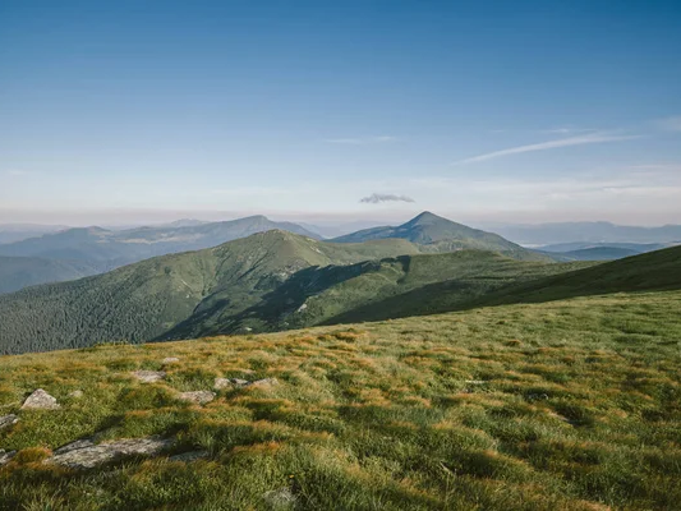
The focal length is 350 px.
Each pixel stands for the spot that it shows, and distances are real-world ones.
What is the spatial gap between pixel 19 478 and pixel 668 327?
34330 mm

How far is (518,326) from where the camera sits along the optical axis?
2953 cm

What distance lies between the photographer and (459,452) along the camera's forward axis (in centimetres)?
758

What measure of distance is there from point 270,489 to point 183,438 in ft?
11.2

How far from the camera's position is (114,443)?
8.23 metres

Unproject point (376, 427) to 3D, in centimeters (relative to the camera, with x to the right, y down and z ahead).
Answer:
(88, 440, 900)

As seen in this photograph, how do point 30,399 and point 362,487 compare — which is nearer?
point 362,487

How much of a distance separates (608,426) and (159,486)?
12001 millimetres

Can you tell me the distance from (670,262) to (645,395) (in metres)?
66.0

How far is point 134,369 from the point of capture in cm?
1555

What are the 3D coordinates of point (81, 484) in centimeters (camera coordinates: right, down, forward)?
(-429, 380, 559)

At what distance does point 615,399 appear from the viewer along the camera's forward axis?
43.4 feet

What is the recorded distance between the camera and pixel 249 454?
642 centimetres

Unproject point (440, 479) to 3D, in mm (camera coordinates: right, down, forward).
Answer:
(1807, 4127, 6534)

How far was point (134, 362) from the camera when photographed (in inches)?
641

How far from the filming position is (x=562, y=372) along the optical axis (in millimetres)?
16346

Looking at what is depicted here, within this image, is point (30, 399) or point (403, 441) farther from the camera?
point (30, 399)

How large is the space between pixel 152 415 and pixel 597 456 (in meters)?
11.1

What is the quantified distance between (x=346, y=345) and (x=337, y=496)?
54.4 ft

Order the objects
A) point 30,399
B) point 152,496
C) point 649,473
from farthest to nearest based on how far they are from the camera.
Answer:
point 30,399 > point 649,473 > point 152,496

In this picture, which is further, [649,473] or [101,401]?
[101,401]

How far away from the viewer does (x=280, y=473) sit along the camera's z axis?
6.11 m

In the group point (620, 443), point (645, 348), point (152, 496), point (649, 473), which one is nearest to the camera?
point (152, 496)
